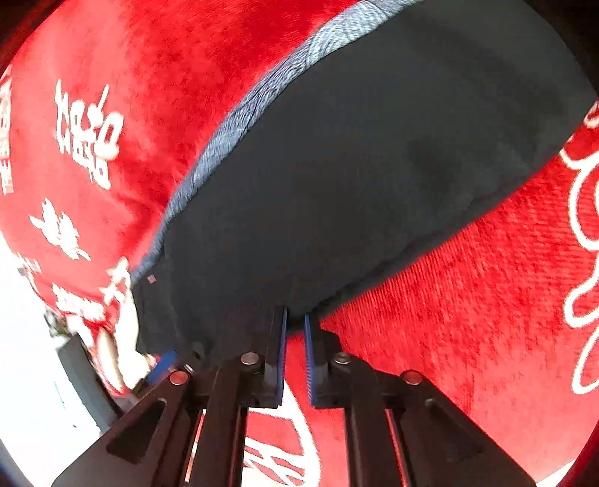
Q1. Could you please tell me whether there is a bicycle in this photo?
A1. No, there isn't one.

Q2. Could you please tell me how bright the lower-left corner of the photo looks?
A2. Very bright and washed out

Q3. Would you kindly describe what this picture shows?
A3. A dark gripper with two fingers is positioned at the edge of a folded black piece of clothing lying on a red fabric with white designs.

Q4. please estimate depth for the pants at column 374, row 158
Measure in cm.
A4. Approx. 10.2 cm.

